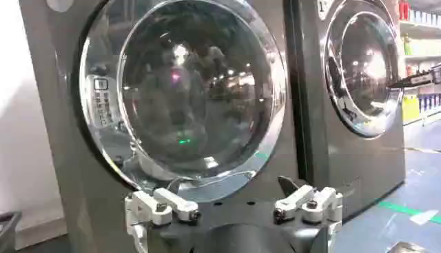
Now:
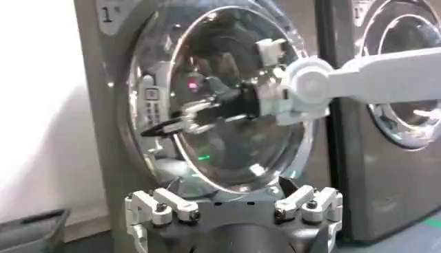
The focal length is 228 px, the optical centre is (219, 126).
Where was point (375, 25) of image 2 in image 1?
[338, 20]
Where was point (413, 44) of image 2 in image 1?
[370, 39]
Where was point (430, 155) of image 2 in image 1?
[383, 144]
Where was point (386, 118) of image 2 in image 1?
[347, 110]
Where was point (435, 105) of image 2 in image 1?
[388, 97]
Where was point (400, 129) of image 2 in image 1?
[359, 120]
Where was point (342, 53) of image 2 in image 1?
[308, 48]
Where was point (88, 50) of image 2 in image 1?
[33, 30]
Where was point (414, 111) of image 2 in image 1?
[371, 103]
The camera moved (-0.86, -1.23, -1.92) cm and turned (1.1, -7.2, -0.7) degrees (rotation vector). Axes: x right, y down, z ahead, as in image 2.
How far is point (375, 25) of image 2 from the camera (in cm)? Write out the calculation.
Same point in image 1: (338, 20)
Lens distortion: small
Corrected for the turn = (338, 20) rotated by (-1.1, 7.2, 0.7) degrees = (377, 19)
Disparity in y = 19 − 25 = -6 px, too small to triangulate
Depth ≈ 77.7 cm
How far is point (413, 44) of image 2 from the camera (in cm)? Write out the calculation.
Same point in image 1: (370, 39)
Lens distortion: small
Corrected for the turn = (370, 39) rotated by (-1.1, 7.2, 0.7) degrees = (415, 38)
Disparity in y = 38 − 44 = -6 px, too small to triangulate
Depth ≈ 87.4 cm
